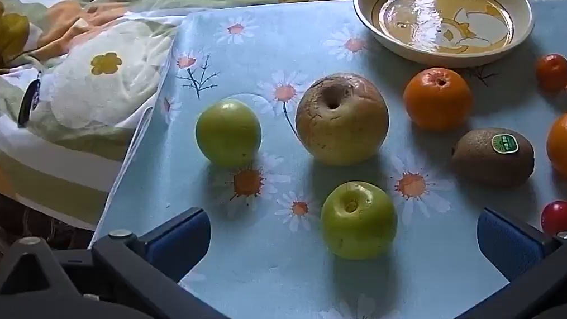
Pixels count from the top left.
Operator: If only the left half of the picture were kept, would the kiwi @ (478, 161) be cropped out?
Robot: Yes
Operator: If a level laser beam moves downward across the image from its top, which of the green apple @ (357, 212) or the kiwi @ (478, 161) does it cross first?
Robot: The kiwi
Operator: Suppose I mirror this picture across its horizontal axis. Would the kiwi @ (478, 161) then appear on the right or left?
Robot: Right
